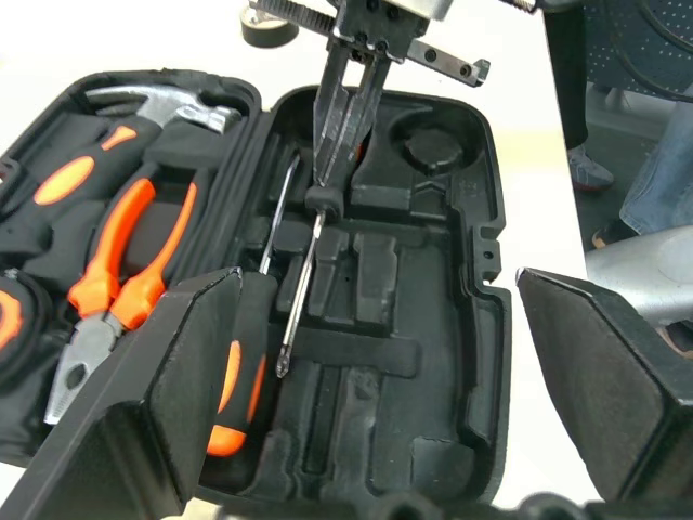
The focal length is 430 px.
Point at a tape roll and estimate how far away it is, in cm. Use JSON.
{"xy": [267, 27], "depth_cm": 36.3}
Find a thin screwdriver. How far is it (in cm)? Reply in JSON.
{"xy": [298, 293], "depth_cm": 21.0}
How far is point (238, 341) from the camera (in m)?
0.191
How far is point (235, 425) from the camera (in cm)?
17.5
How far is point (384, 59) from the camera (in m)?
0.199
